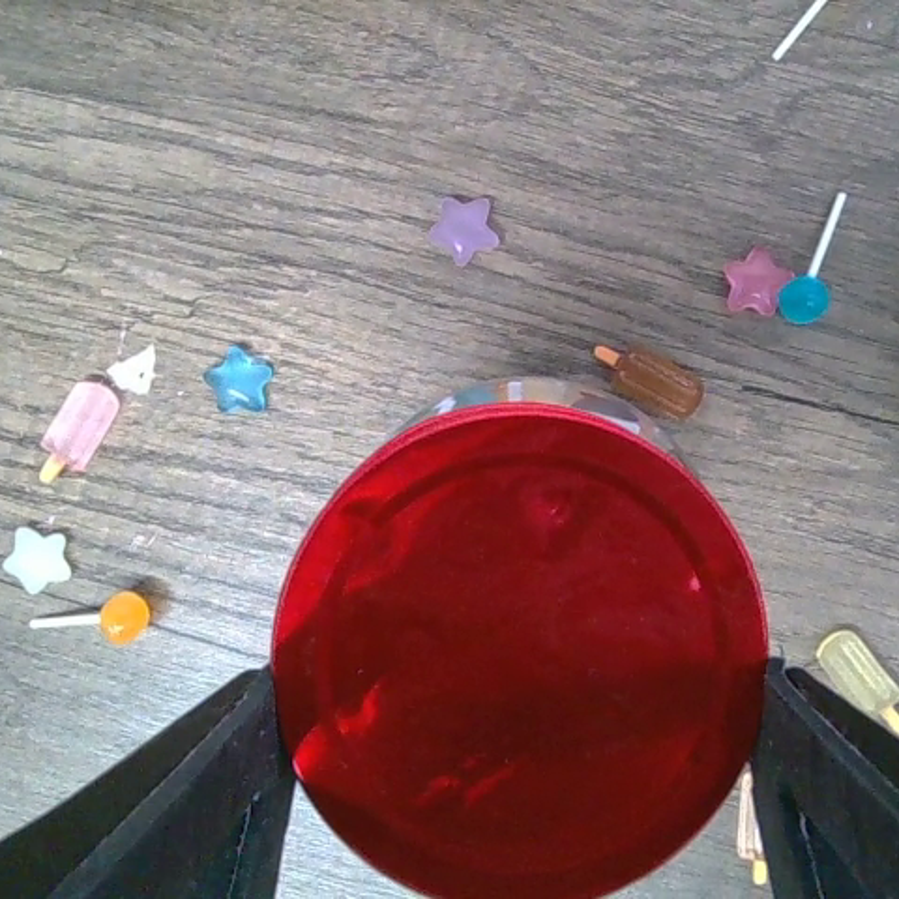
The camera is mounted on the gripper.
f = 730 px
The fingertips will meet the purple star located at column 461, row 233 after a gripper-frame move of 19 millimetres left, 36 millimetres up and 163 millimetres forward.
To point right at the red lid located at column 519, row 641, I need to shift 0 millimetres left and 13 millimetres up.
